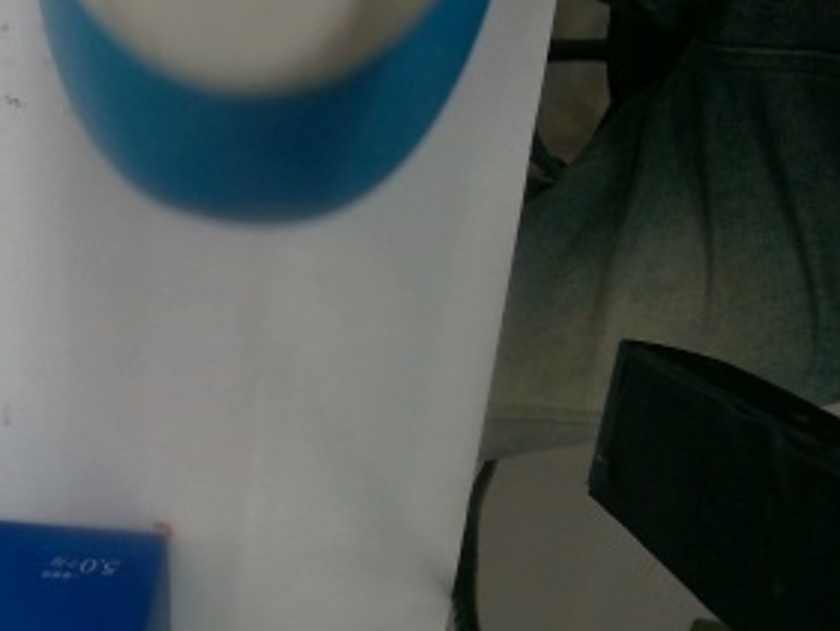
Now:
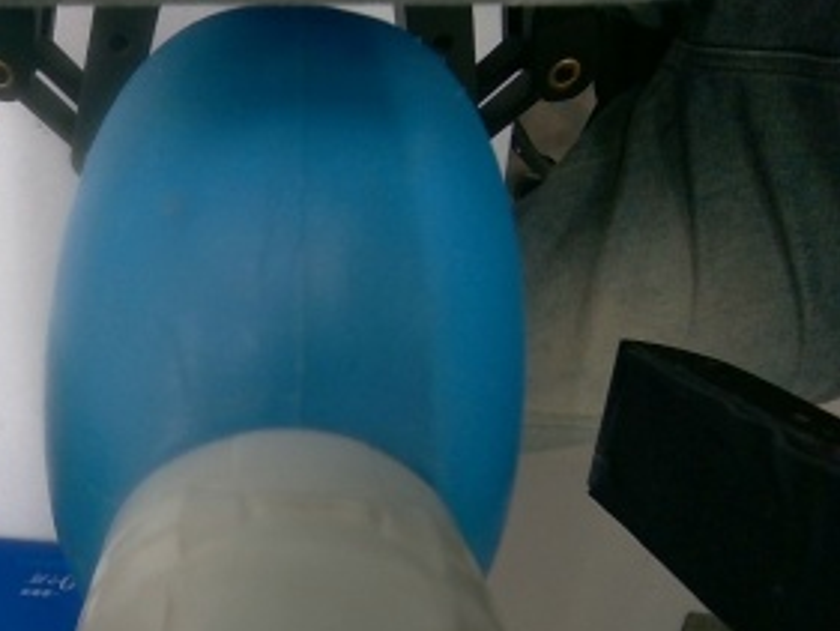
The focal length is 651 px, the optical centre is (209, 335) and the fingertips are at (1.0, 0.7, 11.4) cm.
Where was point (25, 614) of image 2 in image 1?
[45, 598]
